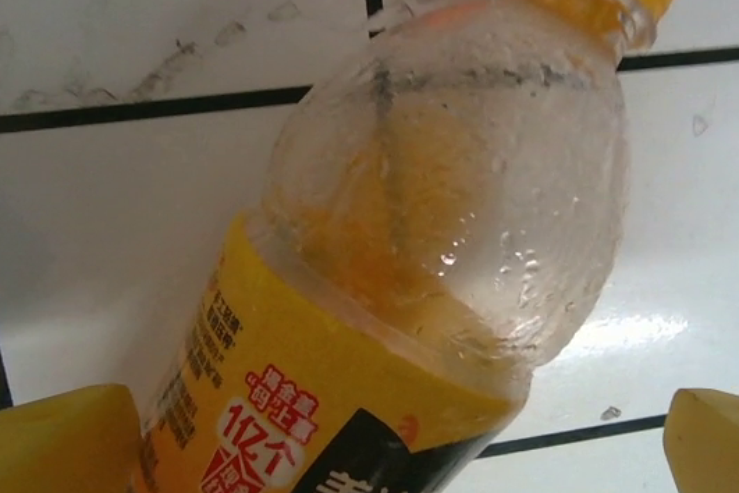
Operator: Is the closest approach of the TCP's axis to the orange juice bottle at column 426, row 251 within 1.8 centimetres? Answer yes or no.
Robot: No
